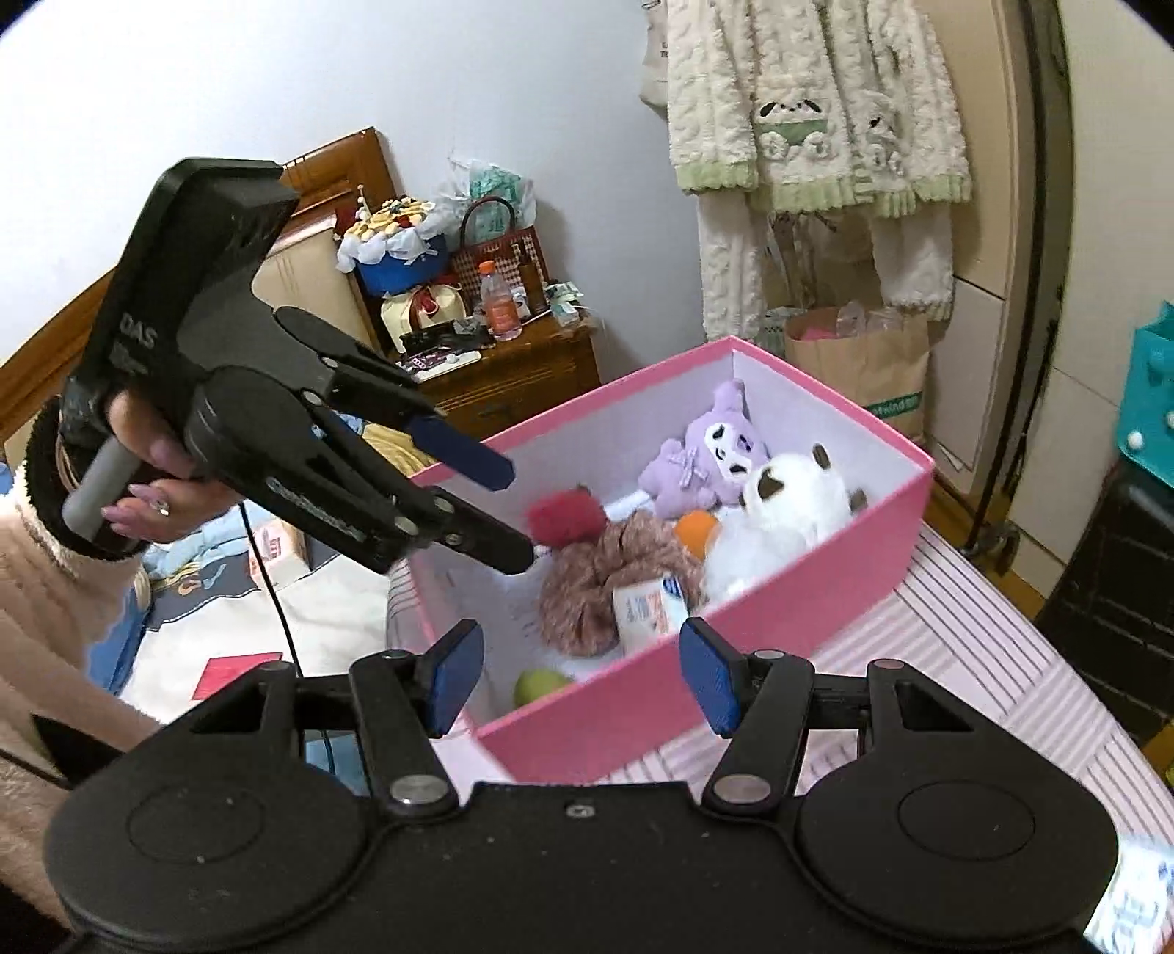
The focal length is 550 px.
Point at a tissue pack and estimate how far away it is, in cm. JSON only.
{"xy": [650, 609], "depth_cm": 30.9}
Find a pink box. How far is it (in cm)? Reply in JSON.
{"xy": [807, 595], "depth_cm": 26.1}
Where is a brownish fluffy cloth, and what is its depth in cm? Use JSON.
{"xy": [602, 579], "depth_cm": 35.1}
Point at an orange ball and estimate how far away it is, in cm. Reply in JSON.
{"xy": [694, 529], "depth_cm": 35.3}
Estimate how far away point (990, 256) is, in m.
0.752
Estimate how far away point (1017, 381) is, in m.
0.579
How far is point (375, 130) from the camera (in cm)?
96.6
